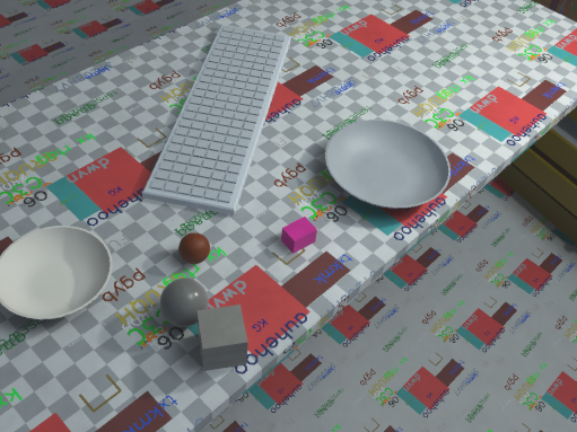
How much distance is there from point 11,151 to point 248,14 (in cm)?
52.3

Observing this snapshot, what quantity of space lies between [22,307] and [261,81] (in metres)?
0.523

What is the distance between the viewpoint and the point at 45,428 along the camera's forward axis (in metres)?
0.694

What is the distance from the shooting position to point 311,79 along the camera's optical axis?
3.685 feet

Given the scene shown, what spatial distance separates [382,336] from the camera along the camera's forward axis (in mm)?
1878

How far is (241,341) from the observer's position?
724 mm

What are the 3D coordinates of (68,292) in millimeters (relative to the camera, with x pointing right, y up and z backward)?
(-266, -93, -800)

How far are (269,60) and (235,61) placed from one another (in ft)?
0.191

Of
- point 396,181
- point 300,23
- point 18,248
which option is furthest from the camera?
point 300,23

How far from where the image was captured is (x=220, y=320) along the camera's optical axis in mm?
738

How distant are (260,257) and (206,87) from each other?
0.341 meters

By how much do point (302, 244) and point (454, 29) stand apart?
0.635 m

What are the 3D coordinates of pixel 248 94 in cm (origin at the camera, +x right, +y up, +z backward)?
(-6.4, 19.6, -105.7)

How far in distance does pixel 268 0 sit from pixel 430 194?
0.574 metres

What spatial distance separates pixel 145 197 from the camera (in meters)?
0.912

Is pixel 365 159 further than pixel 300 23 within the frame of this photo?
No

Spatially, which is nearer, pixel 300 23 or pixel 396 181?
pixel 396 181

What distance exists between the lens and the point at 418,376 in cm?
180.6

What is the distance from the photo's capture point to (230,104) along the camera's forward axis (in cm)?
103.7

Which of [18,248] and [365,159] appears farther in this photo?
[365,159]

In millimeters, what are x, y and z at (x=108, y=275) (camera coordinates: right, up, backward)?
(-214, -71, -788)

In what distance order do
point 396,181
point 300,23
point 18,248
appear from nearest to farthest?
1. point 18,248
2. point 396,181
3. point 300,23

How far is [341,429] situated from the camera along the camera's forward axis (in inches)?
66.52
